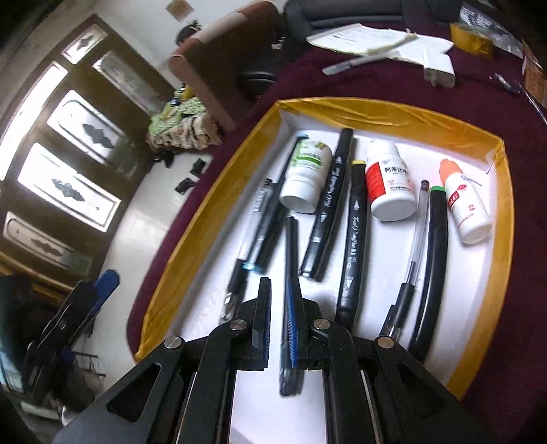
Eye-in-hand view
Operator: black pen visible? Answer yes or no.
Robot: Yes.
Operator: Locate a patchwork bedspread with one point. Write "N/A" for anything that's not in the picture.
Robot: N/A
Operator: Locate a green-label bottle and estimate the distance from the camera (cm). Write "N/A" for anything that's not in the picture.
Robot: (x=305, y=177), 15.1 cm
